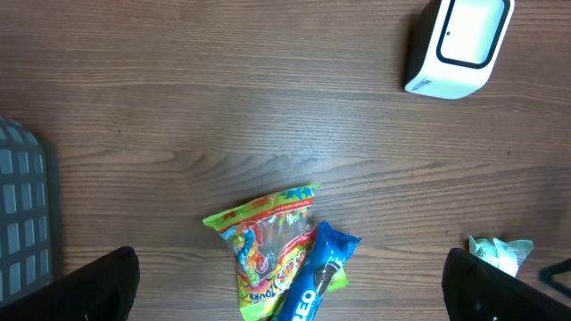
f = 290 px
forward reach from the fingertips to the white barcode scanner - 30.4 cm
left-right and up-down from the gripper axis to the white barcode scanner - 20.5 cm to the right, then 6.5 cm up
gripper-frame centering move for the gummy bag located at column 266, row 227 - 2.3 cm to the left, then 14.0 cm down
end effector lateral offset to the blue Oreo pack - 5.8 cm to the right
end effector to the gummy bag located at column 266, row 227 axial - 19.1 cm
